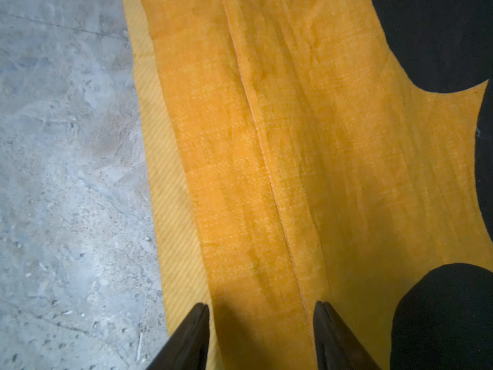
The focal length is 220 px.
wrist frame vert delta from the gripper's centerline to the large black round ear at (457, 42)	10.7 centimeters up.
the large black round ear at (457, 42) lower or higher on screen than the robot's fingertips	Higher.
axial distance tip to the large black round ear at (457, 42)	10.8 centimeters.
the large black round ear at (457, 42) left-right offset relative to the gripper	13.2 centimeters right.
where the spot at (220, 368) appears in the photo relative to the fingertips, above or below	Below.
